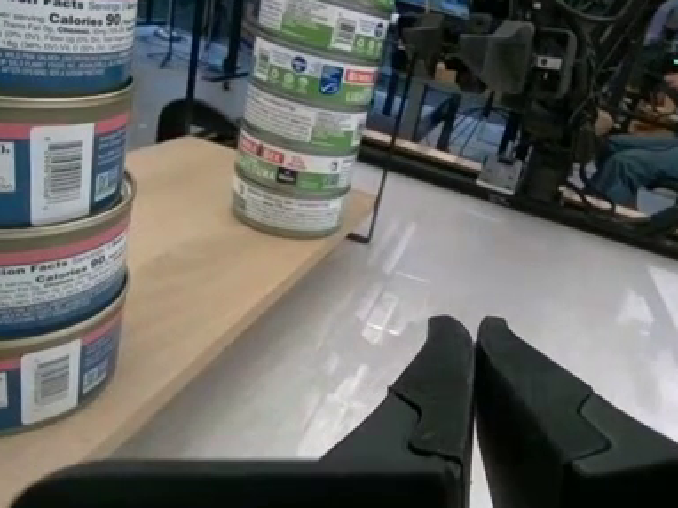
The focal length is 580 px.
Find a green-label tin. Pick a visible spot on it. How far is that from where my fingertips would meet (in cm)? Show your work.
Where the fingertips would meet: pixel (468, 350), depth ≈ 11.0 cm
Green-label tin: pixel (313, 77), depth ≈ 37.1 cm
Forward = object depth - fingertip depth = 37.1 - 11.0 = 26.1 cm
Right of the fingertips ≈ -7.6 cm
Down from the fingertips ≈ -13.0 cm
Straight-line distance = √(forward² + right² + down²) = √(26.1² + (-7.6)² + (-13.0)²) = 30.1 cm
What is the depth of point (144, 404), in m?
0.243
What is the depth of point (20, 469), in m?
0.200
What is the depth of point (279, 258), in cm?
37.4
